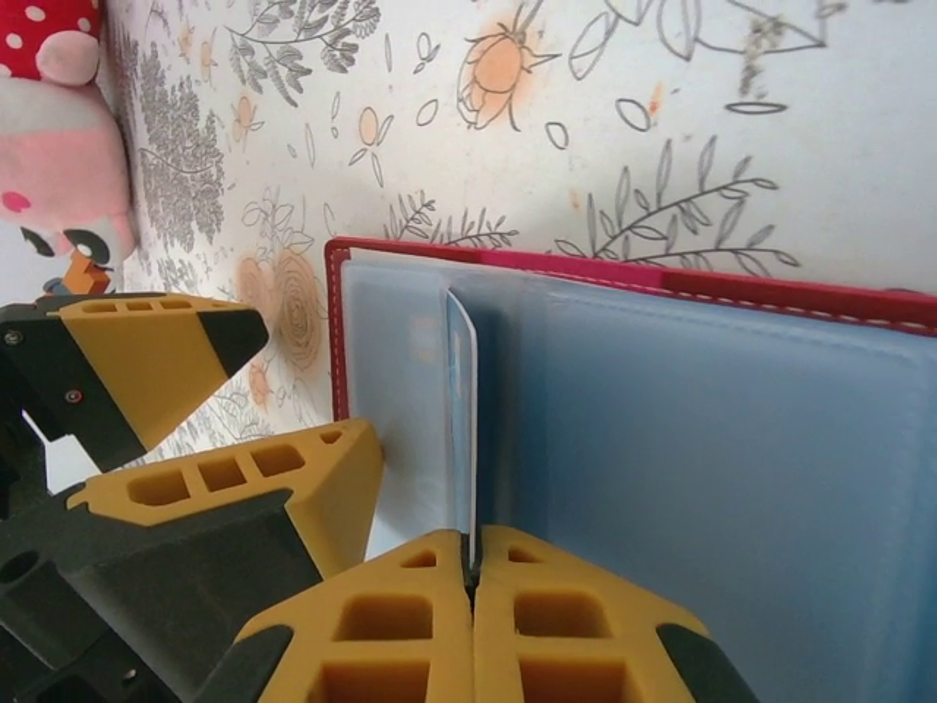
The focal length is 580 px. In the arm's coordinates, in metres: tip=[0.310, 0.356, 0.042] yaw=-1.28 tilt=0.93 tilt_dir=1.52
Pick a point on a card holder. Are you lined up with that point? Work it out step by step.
Card holder: pixel (703, 441)
Going straight down, the gripper lands at: (569, 519)
Error right in the picture ≈ 0.026 m
Error up in the picture ≈ 0.023 m
Picture right, in the arm's axes = (cos(yaw), sin(yaw)) = (cos(-1.28), sin(-1.28)) = (0.287, -0.958)
Picture up, in the arm's axes = (-sin(yaw), cos(yaw)) = (0.958, 0.287)
Move = error right · picture right + error up · picture up = 0.026 · (0.287, -0.958) + 0.023 · (0.958, 0.287) = (0.029, -0.018) m
Goal = tip + move = (0.310, 0.356) + (0.029, -0.018) = (0.339, 0.338) m
Distance to move = √(0.029² + (-0.018)²) = 0.034 m
Lined up (within 0.02 m)? 0.034 ≥ 0.02, so no
